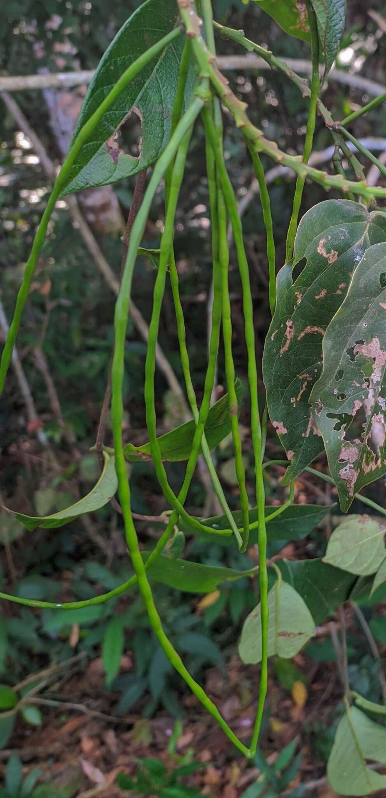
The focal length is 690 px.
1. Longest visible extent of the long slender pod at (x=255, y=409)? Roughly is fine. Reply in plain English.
around 31 cm
